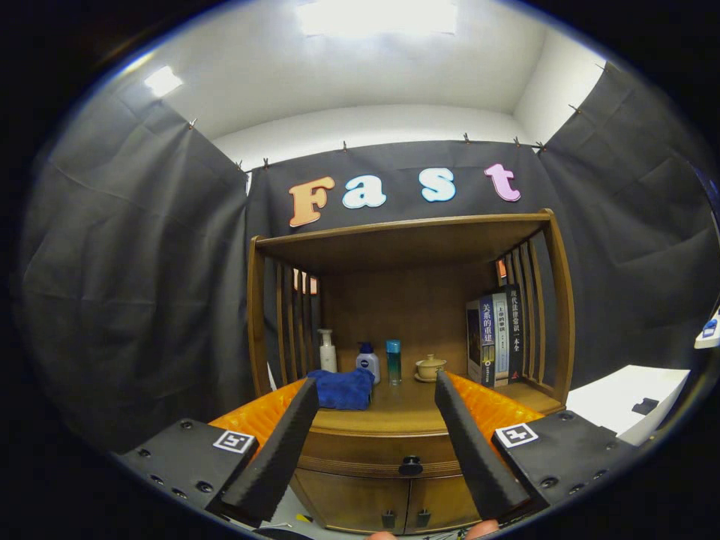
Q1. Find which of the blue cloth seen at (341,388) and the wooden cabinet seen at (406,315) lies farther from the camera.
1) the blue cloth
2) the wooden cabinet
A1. 2

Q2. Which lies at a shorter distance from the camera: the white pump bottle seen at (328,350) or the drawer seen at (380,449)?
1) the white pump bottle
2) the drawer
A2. 2

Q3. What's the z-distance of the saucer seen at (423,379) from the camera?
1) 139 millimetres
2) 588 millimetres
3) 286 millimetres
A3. 2

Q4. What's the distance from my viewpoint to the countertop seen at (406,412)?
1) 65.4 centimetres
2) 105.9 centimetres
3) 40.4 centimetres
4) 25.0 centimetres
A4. 3

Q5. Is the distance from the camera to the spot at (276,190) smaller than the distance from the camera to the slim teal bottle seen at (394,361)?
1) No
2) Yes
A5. 1

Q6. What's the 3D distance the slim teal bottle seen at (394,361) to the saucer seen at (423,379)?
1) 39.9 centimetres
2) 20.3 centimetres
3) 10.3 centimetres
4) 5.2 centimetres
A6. 3

